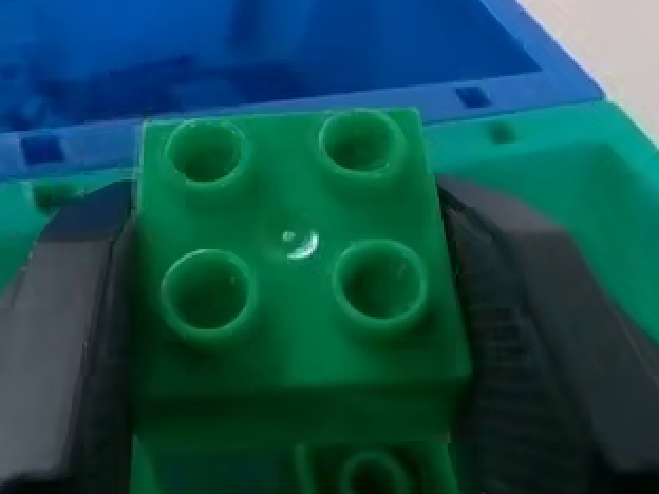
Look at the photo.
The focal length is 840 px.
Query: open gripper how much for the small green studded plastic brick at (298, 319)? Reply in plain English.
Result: Somewhere near 3.0 cm.
